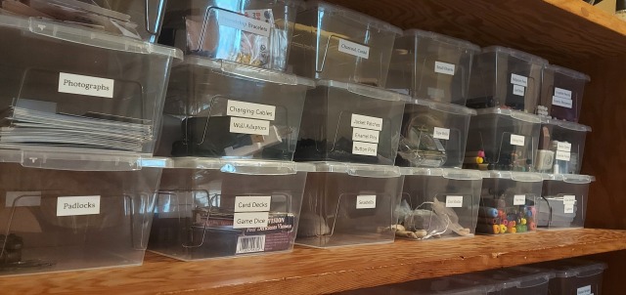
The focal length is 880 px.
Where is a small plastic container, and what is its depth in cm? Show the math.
Location: (226, 207)
Endpoints: (156, 215), (300, 199)
Span in pixels = sqrt((300 - 156)^2 + (215 - 199)^2) = 145 px
Actual span ≈ 18.1 cm
Depth = focal length * actual span / span in pixels = 880 * 18.1 / 145 = 109.8 cm
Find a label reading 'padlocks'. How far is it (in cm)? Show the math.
Location: (77, 205)
Endpoints: (57, 206), (99, 204)
Span in pixels = sqrt((99 - 57)^2 + (206 - 204)^2) = 42 px
Actual span ≈ 4.6 cm
Depth = focal length * actual span / span in pixels = 880 * 4.6 / 42 = 96.4 cm
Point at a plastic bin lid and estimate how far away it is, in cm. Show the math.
Location: (230, 165)
Endpoints: (140, 161), (314, 169)
Span in pixels = sqrt((314 - 140)^2 + (169 - 161)^2) = 174 px
Actual span ≈ 21.4 cm
Depth = focal length * actual span / span in pixels = 880 * 21.4 / 174 = 108.2 cm
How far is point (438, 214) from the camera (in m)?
1.365
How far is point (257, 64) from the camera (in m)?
1.112
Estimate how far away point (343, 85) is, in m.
1.189
